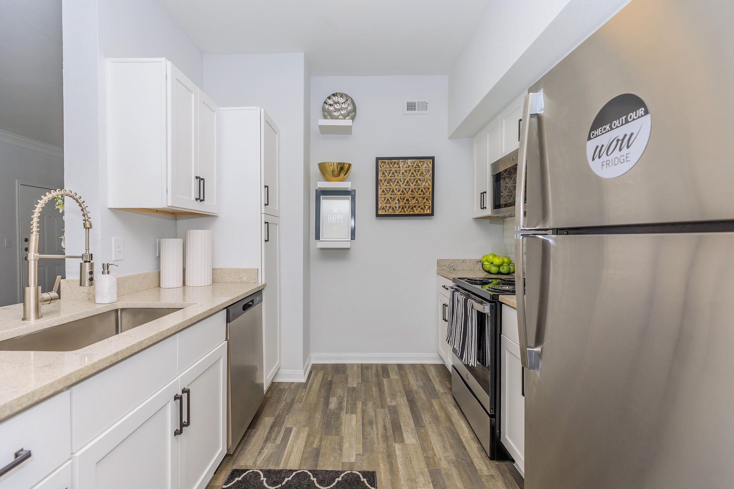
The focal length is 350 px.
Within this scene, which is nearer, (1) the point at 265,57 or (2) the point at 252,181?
(2) the point at 252,181

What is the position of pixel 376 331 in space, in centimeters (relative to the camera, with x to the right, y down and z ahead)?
(10, 88, 353)

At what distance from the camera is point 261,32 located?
271 cm

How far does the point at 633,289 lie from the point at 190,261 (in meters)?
2.43

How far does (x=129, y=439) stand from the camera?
109cm

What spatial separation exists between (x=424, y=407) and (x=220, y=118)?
102 inches

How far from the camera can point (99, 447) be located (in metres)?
0.95

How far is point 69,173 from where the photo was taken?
1822 millimetres

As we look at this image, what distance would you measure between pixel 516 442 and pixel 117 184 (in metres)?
2.48

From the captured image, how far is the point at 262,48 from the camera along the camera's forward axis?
2.93m

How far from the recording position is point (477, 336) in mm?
2133

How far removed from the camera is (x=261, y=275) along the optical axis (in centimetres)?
257

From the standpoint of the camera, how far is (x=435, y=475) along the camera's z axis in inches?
72.5

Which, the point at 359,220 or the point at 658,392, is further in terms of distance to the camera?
the point at 359,220

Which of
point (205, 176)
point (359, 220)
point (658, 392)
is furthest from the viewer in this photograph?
point (359, 220)

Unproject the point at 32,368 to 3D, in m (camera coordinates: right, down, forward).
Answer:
(-0.85, 0.31, 0.88)

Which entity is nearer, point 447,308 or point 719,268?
point 719,268

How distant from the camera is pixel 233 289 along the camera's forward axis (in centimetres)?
228

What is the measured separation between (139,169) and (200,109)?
0.60 metres

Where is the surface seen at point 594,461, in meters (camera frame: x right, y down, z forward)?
(0.51, 0.48, 0.78)

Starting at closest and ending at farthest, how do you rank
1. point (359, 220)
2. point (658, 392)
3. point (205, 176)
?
1. point (658, 392)
2. point (205, 176)
3. point (359, 220)

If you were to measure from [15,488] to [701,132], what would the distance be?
141 cm

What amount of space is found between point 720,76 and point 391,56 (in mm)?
2941
